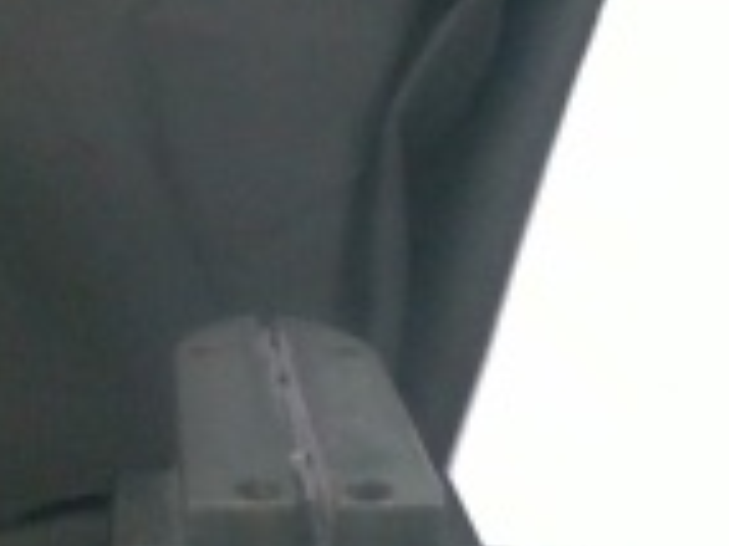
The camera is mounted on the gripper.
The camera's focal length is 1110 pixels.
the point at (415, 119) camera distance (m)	0.174
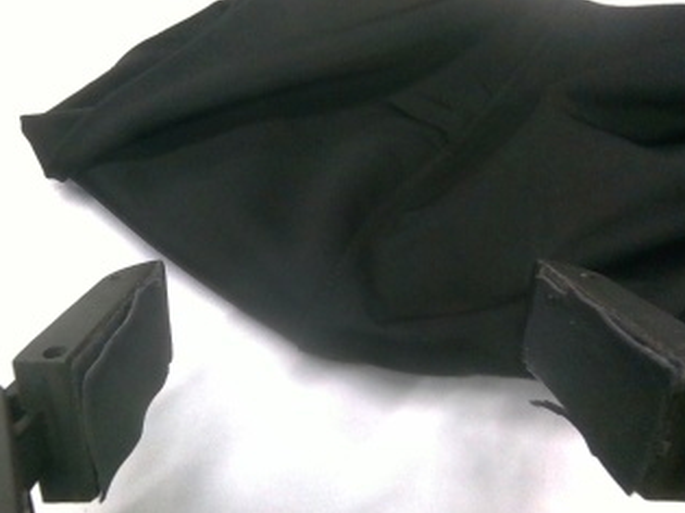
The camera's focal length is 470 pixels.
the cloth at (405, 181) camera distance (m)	0.164
